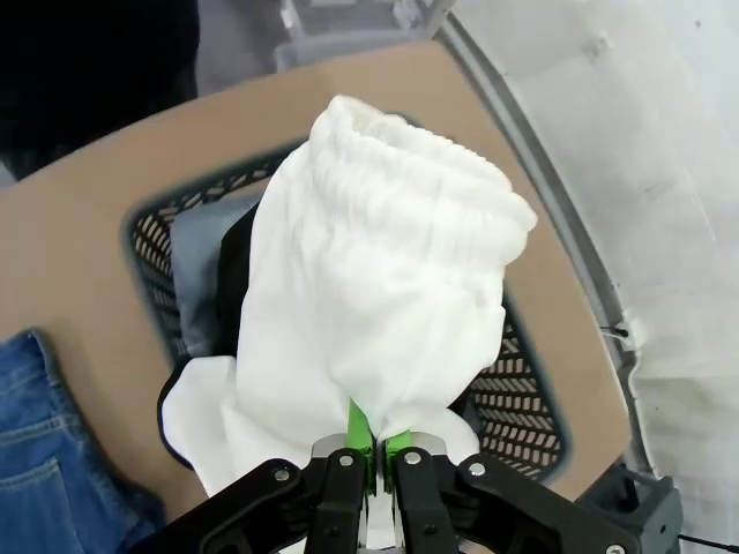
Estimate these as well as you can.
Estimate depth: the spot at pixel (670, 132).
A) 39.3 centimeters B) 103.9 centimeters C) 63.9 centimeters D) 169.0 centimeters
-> B
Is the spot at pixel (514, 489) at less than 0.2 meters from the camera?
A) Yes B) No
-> A
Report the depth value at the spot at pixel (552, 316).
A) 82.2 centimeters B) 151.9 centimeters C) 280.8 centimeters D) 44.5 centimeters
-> D
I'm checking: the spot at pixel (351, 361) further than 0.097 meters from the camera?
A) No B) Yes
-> B
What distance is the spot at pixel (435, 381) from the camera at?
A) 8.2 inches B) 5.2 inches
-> B
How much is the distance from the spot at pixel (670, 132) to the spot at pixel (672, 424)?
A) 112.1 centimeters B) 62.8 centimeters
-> A
